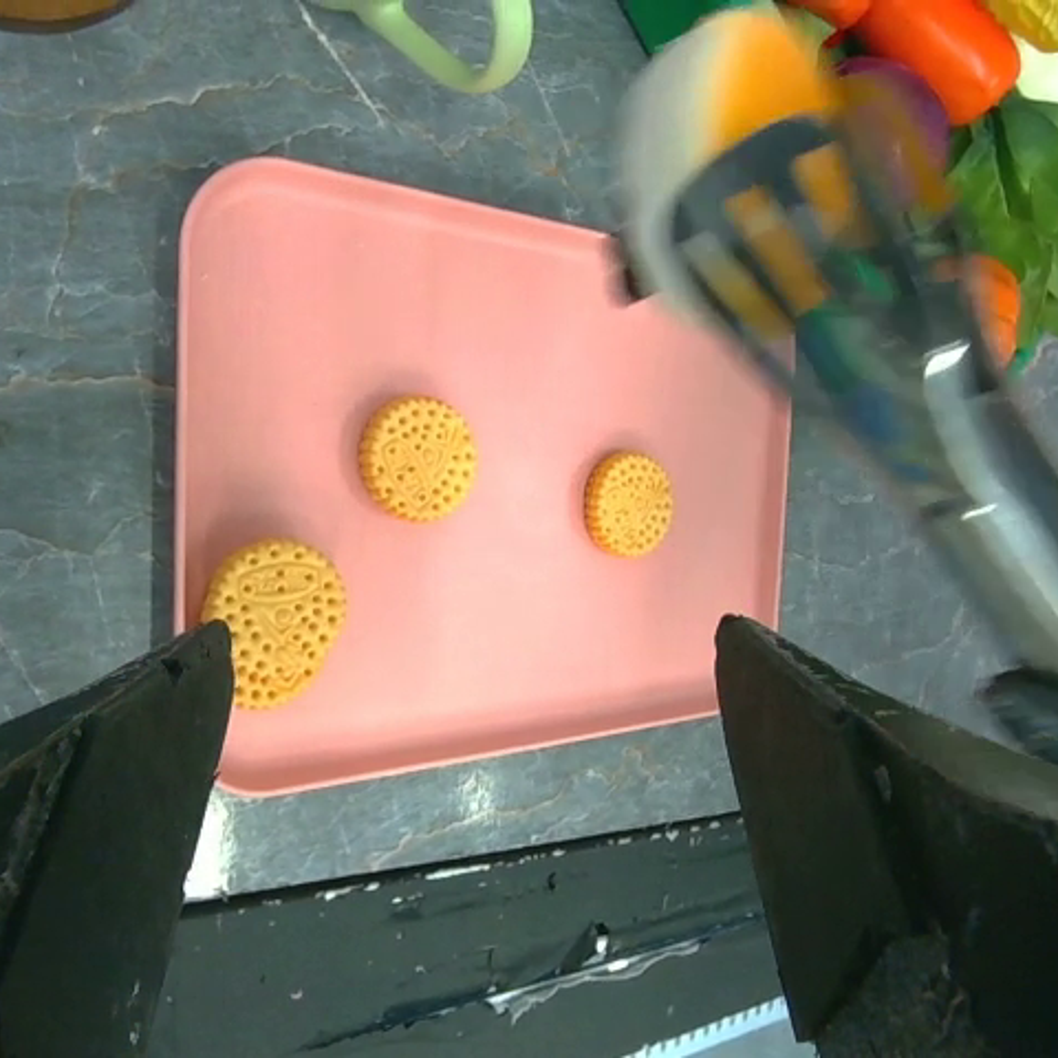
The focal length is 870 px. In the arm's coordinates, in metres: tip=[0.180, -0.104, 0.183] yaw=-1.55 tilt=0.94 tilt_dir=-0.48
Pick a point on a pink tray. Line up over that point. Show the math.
Pink tray: at (340, 292)
Spot straight below the gripper: (197, 555)
Error right in the picture ≈ 0.054 m
Error up in the picture ≈ 0.094 m
Picture right, in the arm's axes = (cos(yaw), sin(yaw)) = (cos(-1.55), sin(-1.55)) = (0.021, -1.000)
Picture up, in the arm's axes = (-sin(yaw), cos(yaw)) = (1.000, 0.021)
Move = error right · picture right + error up · picture up = 0.054 · (0.021, -1.000) + 0.094 · (1.000, 0.021) = (0.095, -0.052) m
Goal = tip + move = (0.180, -0.104) + (0.095, -0.052) = (0.275, -0.156) m
Length of the move = √(0.095² + (-0.052)²) = 0.108 m
Lined up before the move (within 0.02 m)? 0.108 ≥ 0.02, so no
